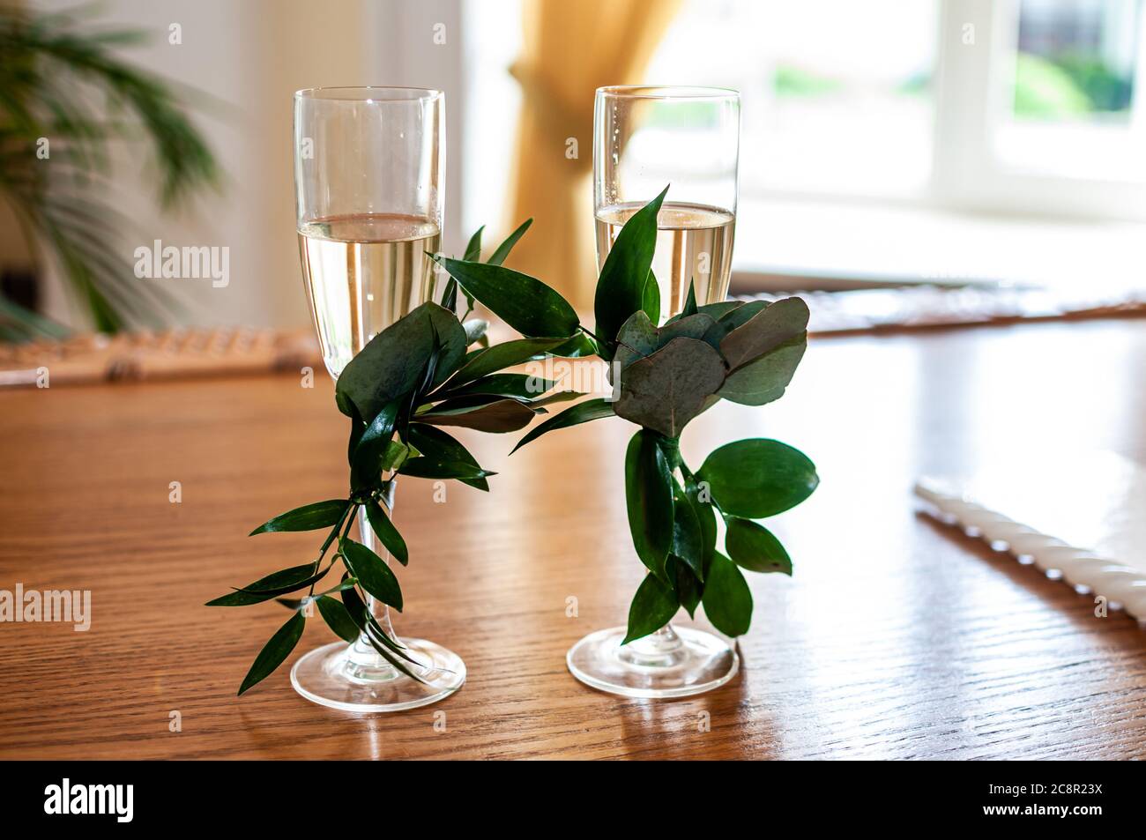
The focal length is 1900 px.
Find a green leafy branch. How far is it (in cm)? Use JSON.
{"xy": [393, 446], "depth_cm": 61.4}
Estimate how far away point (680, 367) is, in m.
0.602
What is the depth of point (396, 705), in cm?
64.6
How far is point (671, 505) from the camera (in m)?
0.615
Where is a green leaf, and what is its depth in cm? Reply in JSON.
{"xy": [625, 274], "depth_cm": 61.6}
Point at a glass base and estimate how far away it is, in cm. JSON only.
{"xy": [654, 663], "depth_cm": 68.3}
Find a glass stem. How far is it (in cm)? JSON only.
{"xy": [371, 604], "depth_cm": 68.8}
